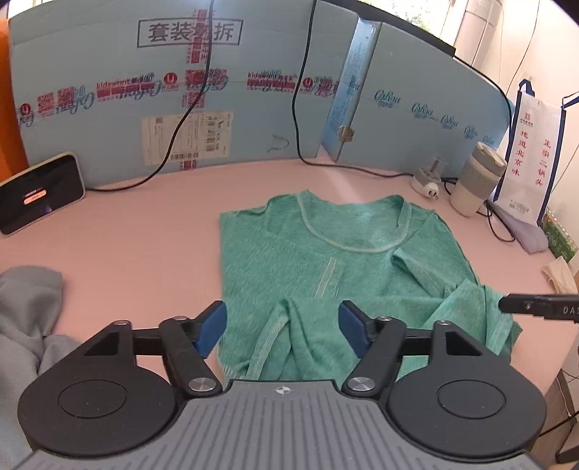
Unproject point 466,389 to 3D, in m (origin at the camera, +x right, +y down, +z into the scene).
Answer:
(0.046, 0.037, 0.048)

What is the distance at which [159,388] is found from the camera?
5.5 centimetres

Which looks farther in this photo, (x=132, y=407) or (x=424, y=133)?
(x=424, y=133)

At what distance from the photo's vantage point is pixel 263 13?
0.828 ft

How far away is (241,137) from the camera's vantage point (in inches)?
15.23

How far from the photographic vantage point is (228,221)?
0.31m

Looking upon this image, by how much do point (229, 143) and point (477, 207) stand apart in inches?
19.67

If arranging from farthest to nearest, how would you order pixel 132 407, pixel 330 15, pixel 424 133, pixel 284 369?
1. pixel 424 133
2. pixel 330 15
3. pixel 284 369
4. pixel 132 407

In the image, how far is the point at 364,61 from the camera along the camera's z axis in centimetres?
35.2

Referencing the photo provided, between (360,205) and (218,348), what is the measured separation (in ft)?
0.97

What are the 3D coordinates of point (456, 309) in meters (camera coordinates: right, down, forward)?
(0.198, 0.078, 0.254)

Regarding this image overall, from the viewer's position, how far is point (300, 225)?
13.24 inches

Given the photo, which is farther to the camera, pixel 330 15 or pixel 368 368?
pixel 330 15

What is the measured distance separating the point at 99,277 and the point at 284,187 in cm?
28.1

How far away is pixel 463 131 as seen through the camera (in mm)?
473

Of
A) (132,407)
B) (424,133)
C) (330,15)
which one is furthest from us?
(424,133)

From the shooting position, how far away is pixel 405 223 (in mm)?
392

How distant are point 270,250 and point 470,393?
259 mm

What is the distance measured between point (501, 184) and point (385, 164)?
1.085ft

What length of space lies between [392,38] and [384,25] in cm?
2.7

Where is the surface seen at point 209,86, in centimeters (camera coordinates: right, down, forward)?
(-9.5, -20.2, 30.5)

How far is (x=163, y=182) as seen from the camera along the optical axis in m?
0.35

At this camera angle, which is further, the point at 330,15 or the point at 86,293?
the point at 330,15
